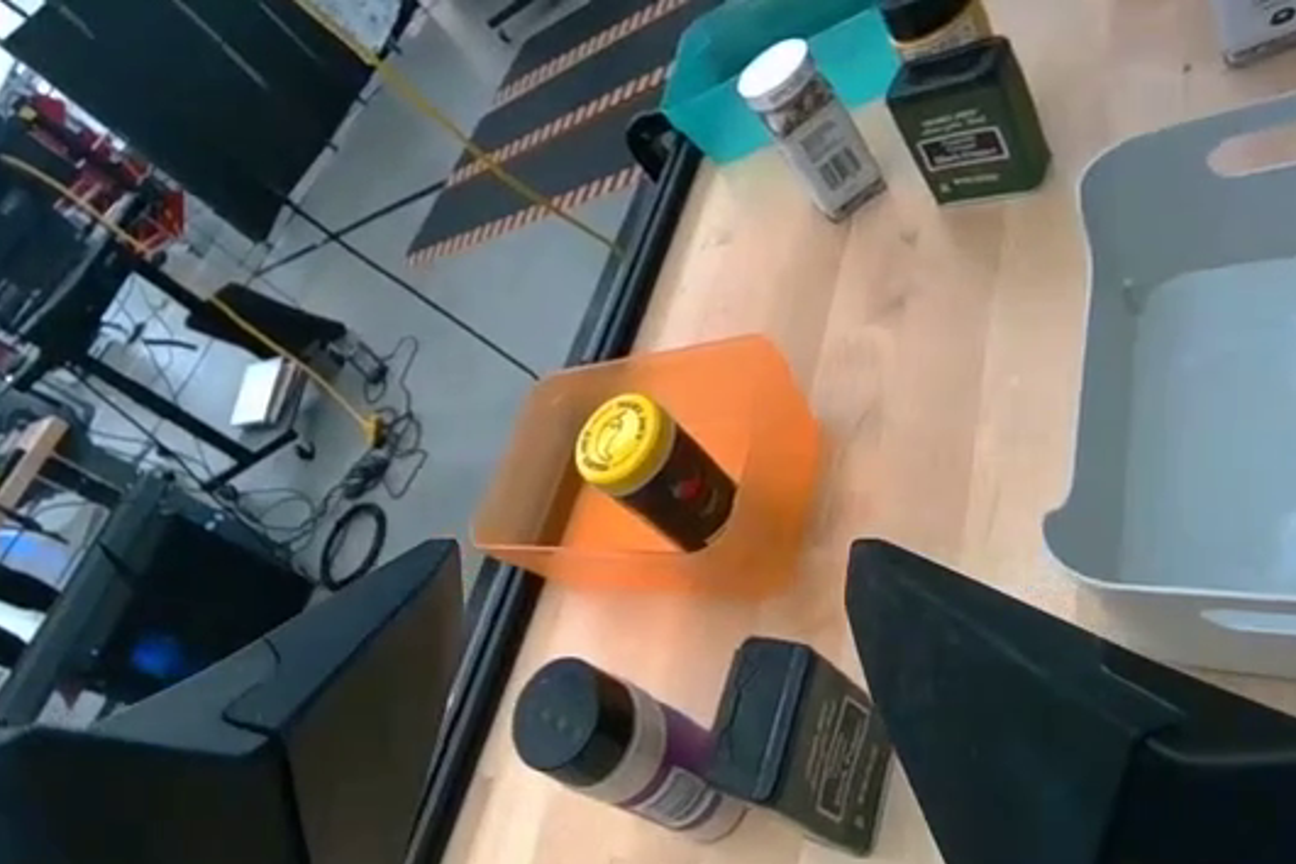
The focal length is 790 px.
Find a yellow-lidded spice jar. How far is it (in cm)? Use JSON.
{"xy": [640, 460], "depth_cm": 35.1}
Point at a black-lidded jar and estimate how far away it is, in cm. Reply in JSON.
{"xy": [608, 740], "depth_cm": 28.9}
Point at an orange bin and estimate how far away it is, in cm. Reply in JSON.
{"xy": [555, 528], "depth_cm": 51.3}
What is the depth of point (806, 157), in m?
0.48
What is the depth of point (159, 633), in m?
2.15
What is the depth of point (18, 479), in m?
2.00
